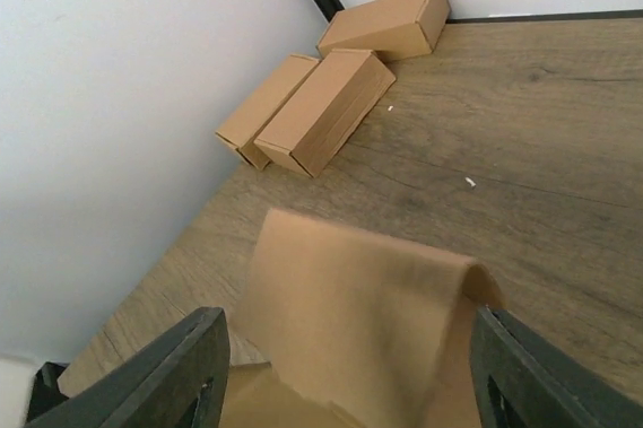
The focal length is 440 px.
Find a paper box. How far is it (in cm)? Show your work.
Pixel: (240, 129)
Edge pixels: (236, 153), (315, 58)
Span in pixels = √((315 − 236)² + (153 − 58)²) = 124 px
Actual span ≈ 18.4 cm
Depth = focal length × actual span ÷ span in pixels = 440 × 18.4 ÷ 124 = 65.3 cm
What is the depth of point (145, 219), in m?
0.683
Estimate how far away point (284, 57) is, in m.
0.775
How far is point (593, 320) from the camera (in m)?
0.301
